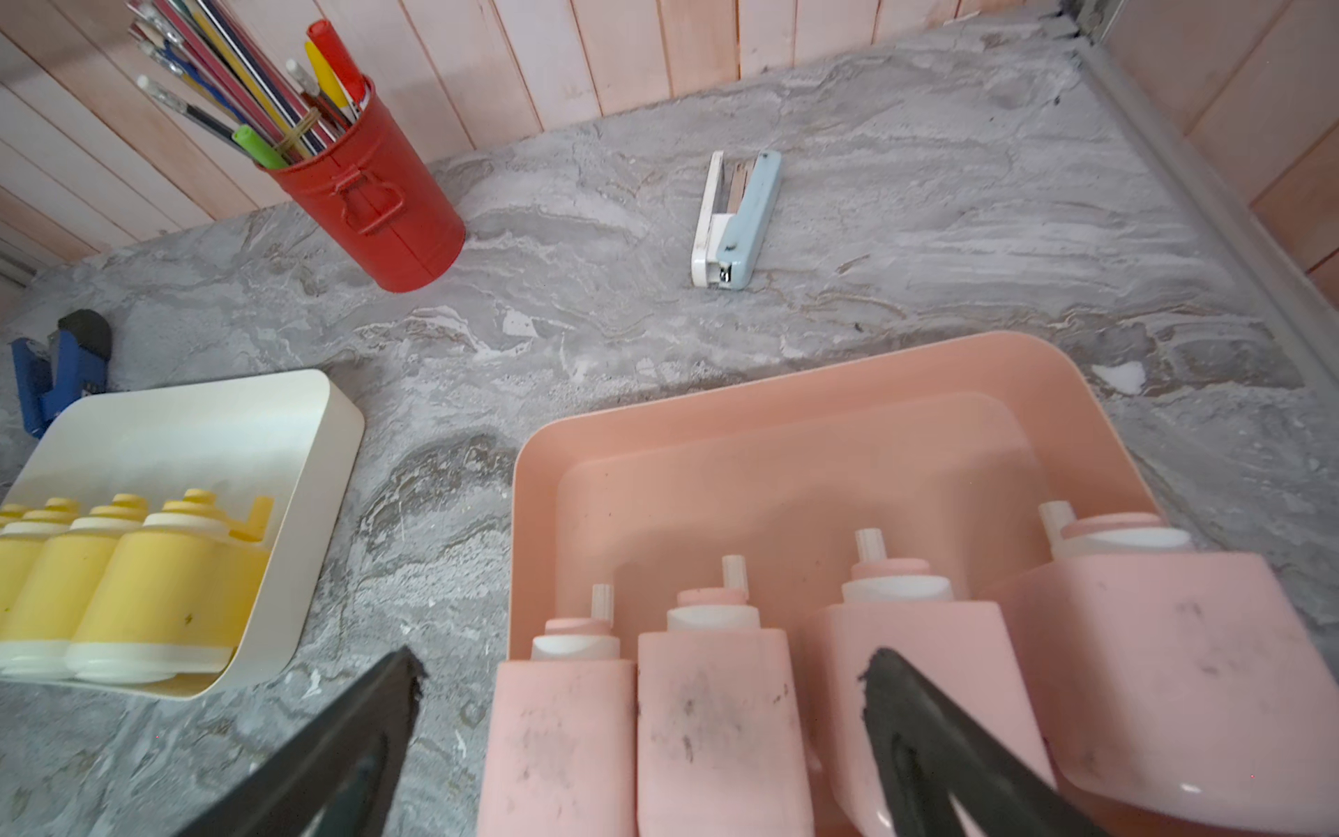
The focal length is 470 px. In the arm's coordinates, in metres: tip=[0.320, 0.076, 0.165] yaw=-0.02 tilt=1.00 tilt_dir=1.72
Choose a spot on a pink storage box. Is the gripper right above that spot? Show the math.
Pink storage box: pixel (796, 434)
Where the gripper would land: (698, 685)
Gap right in the image ~ 0.050 m
Gap up in the image ~ 0.118 m
Image right, in the arm's axes = (cos(yaw), sin(yaw)) = (cos(-0.02), sin(-0.02)) = (1.000, -0.020)
Image up, in the arm's axes = (-sin(yaw), cos(yaw)) = (0.020, 1.000)
Move = gap right * image right + gap up * image up = 0.050 * (1.000, -0.020) + 0.118 * (0.020, 1.000) = (0.052, 0.117) m
New position = tip + move = (0.320, 0.076) + (0.052, 0.117) = (0.372, 0.193) m
Distance to move = sqrt(0.052**2 + 0.117**2) = 0.128 m
Lined up (within 0.02 m)? 0.128 >= 0.02, so no
